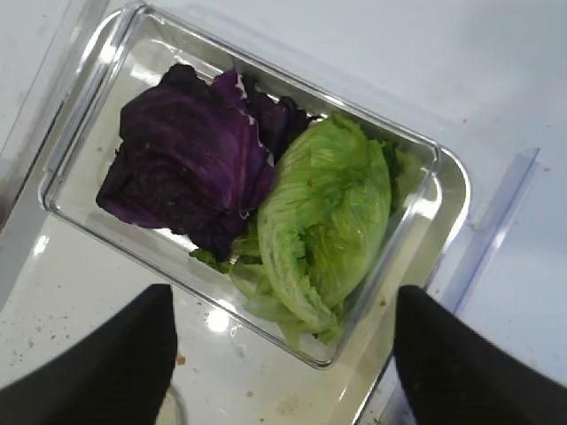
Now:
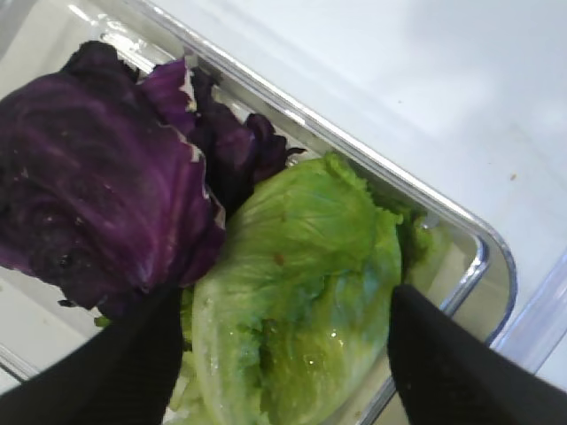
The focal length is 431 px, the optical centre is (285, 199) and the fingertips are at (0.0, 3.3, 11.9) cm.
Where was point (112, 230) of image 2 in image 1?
[205, 173]
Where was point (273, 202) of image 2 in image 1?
[302, 148]
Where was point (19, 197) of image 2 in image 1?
[140, 166]
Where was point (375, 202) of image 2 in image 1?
[367, 137]
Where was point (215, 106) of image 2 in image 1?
[258, 94]
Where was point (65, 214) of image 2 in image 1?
[172, 172]
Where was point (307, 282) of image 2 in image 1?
[330, 194]
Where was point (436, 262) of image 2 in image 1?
[411, 171]
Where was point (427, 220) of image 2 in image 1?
[402, 145]
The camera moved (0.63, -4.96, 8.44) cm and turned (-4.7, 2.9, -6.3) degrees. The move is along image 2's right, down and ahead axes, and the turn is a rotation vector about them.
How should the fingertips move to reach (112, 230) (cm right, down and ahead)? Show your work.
Match in image 1: (205, 173)
Lens distortion: small
Corrected for the turn = (205, 173) rotated by (4.7, -2.9, 6.3) degrees = (187, 127)
Shift in y = 127 - 230 = -103 px
Pixels from centre = 127 - 199 = -72 px
Depth = (focal length × move down - pixels from centre × move ahead) / shift = (431 × (-4.96) - (-72) × 8.44) / (-103) = (-2137.76 - (-607.68)) / (-103) = -1530.08 / (-103) = 14.9 cm
Right of the camera = (x - centre x) × depth / focal length = (112 - 285) × 14.9 / 431 = -6.0 cm
Down from the camera = (y - centre y) × depth / focal length = (230 - 199) × 14.9 / 431 = 1.1 cm
From the fingertips = (right, down, depth) - fingertips = (-6.0, 1.1, 14.9) - (0.0, 3.3, 11.9) = (-6.0, -2.2, 3.0) cm
Would the fingertips close on that exact spot? no
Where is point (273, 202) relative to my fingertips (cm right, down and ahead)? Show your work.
Match in image 1: (302, 148)
Lens distortion: small
Corrected for the turn = (302, 148) rotated by (4.7, -2.9, 6.3) degrees = (288, 113)
Shift in y = 113 - 202 = -89 px
Pixels from centre = 113 - 199 = -86 px
Depth = (focal length × move down - pixels from centre × move ahead) / shift = (431 × (-4.96) - (-86) × 8.44) / (-89) = (-2137.76 - (-725.84)) / (-89) = -1411.92 / (-89) = 15.9 cm
Right of the camera = (x - centre x) × depth / focal length = (273 - 285) × 15.9 / 431 = -0.4 cm
Down from the camera = (y - centre y) × depth / focal length = (202 - 199) × 15.9 / 431 = 0.1 cm
From the fingertips = (right, down, depth) - fingertips = (-0.4, 0.1, 15.9) - (0.0, 3.3, 11.9) = (-0.4, -3.2, 4.0) cm
Would the fingertips close on that exact spot? no
